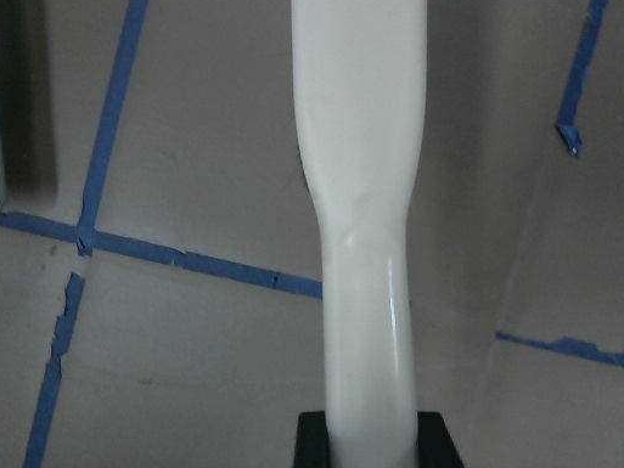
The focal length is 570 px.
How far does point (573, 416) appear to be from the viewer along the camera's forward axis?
0.325m

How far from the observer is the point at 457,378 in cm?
32.3

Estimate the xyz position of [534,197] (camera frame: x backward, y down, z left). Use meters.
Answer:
(-0.319, -0.021, -0.126)

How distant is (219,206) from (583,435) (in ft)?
0.821

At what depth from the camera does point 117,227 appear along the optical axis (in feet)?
1.040

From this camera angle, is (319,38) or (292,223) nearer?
(319,38)

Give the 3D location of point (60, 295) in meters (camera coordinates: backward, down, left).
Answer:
(-0.319, 0.035, 0.140)

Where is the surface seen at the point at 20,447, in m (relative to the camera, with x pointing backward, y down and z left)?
(-0.323, 0.122, 0.166)

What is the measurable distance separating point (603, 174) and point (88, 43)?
11.65 inches

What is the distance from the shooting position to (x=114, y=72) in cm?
31.3

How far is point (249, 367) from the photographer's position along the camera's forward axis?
0.322m

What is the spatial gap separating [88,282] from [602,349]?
11.69 inches

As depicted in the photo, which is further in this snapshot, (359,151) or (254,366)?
(254,366)

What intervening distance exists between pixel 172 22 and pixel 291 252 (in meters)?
0.141

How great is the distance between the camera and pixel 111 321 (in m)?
0.320

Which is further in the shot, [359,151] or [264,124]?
[264,124]

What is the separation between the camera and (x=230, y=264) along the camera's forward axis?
319 mm

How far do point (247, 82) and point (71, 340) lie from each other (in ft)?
0.574

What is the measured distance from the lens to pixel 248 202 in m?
0.317

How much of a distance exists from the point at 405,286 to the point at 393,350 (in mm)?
17

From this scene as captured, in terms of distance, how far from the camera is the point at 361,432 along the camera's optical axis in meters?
0.136
